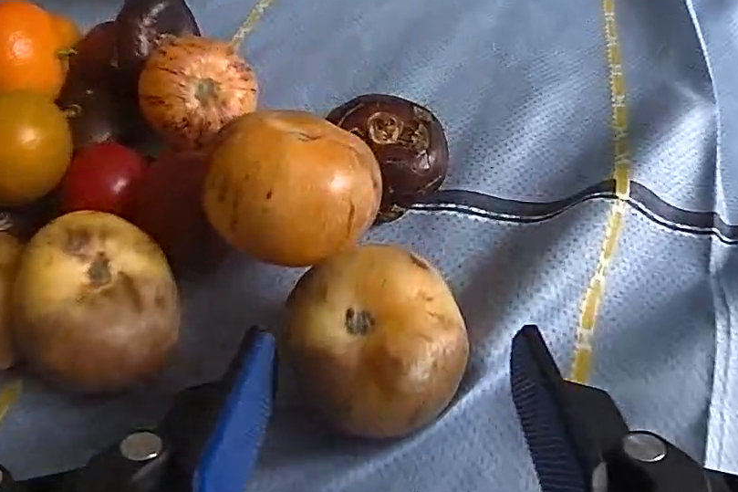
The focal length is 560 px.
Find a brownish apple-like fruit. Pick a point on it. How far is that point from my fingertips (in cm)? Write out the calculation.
Where the fingertips would meet: pixel (400, 351), depth ≈ 12.9 cm
Brownish apple-like fruit: pixel (377, 340), depth ≈ 11.5 cm
Forward = object depth - fingertip depth = 11.5 - 12.9 = -1.4 cm
Right of the fingertips ≈ -0.5 cm
Down from the fingertips ≈ -0.7 cm
Distance = √(forward² + right² + down²) = √((-1.4)² + (-0.5)² + (-0.7)²) = 1.6 cm
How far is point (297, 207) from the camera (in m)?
0.122
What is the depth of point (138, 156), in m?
0.162
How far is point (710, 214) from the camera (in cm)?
16.3
